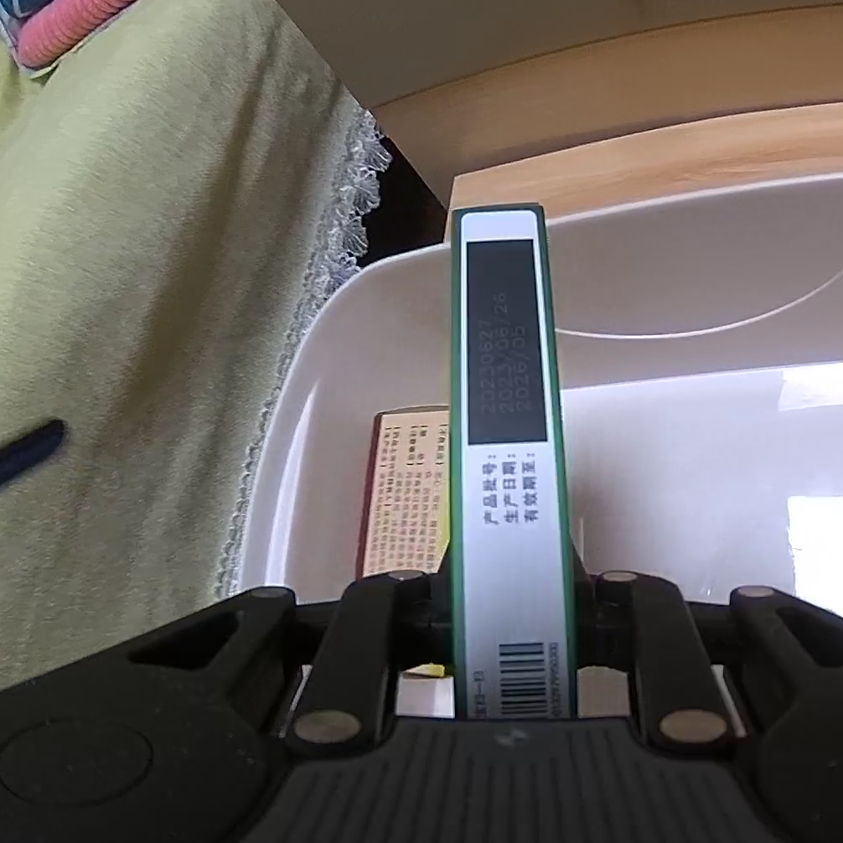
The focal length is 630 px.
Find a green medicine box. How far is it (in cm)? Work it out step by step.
Location: (505, 447)
Opposite edges: (451, 466), (562, 460)
Size in the image = sqrt((562 - 451)^2 + (466 - 460)^2) = 111 px
True size: about 1.7 cm
Distance from the camera = focal length * true size / size in the image = 630 * 1.7 / 111 = 9.6 cm
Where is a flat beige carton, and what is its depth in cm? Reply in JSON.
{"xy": [403, 488], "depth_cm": 23.3}
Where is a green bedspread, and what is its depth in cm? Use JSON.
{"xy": [64, 279], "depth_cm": 28.8}
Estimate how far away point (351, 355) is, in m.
0.24
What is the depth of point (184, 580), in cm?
34.8
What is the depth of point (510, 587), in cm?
8.8
